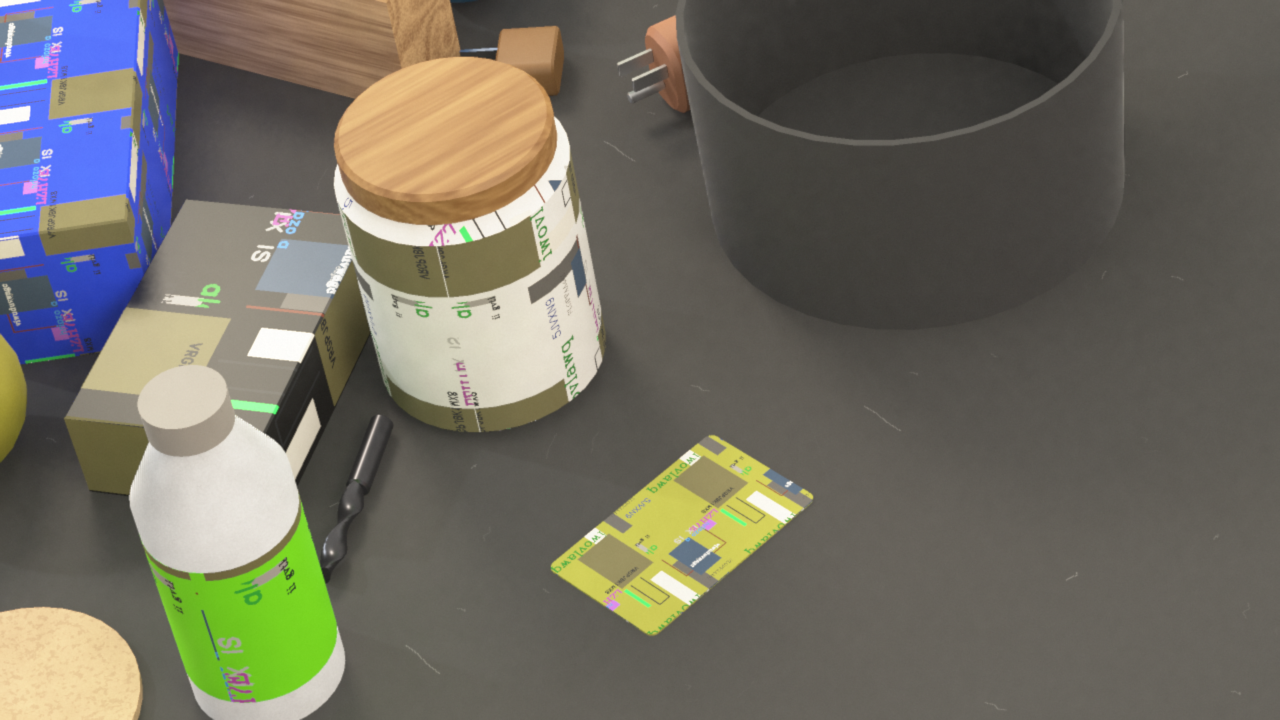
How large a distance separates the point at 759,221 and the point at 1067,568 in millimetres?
188

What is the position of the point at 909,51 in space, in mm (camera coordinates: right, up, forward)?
(112, 128, 1412)

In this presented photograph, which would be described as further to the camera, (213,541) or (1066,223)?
(1066,223)

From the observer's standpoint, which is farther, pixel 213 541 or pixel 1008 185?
pixel 1008 185

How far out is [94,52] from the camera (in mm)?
1384

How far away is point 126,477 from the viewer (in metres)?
1.282

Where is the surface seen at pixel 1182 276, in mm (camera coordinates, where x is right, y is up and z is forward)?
(207, 32, 1301)

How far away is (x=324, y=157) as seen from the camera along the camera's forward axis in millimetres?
1421

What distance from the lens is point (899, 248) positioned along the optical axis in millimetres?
1270

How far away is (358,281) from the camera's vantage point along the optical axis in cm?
127.1

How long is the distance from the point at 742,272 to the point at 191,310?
0.215m

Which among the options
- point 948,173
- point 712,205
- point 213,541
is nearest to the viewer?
point 213,541

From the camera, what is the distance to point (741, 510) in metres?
1.242

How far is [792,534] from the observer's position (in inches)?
48.48

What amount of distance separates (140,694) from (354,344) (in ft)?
0.587

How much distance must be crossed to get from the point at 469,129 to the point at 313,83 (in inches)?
9.38

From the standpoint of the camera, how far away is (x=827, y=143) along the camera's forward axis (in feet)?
4.066
